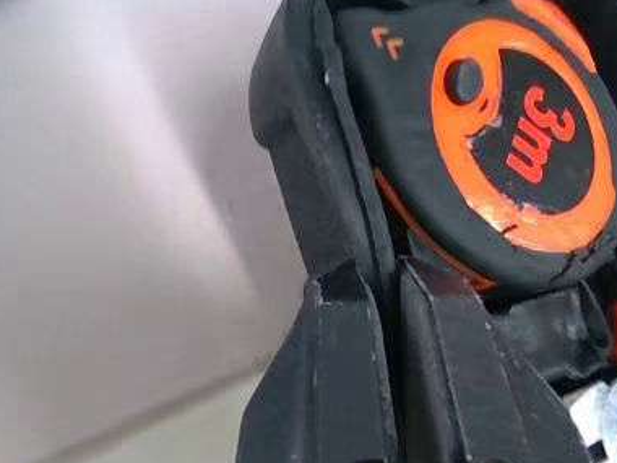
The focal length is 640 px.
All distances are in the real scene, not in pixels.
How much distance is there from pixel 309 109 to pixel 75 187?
67 mm

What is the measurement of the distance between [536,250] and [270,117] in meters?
0.05

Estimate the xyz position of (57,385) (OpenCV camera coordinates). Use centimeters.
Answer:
(-4.7, 2.9, 12.2)

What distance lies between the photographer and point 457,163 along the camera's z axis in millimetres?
105

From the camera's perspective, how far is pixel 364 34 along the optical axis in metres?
0.11

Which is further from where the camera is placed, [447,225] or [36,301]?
[36,301]

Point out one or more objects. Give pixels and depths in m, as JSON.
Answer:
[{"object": "orange tape measure", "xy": [523, 150], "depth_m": 0.111}]

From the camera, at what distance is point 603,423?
0.11 m

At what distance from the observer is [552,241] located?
0.11 metres

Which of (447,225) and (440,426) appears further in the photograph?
(447,225)

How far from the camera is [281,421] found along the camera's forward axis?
0.210 ft

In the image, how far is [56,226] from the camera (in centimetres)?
13.9

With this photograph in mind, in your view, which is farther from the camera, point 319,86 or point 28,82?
point 28,82

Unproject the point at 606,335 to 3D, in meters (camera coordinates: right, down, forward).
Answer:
(0.056, 0.020, 0.117)

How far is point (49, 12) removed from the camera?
0.556 ft

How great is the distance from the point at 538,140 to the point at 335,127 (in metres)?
0.04

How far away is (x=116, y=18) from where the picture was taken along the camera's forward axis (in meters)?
0.17

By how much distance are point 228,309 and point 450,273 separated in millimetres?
60
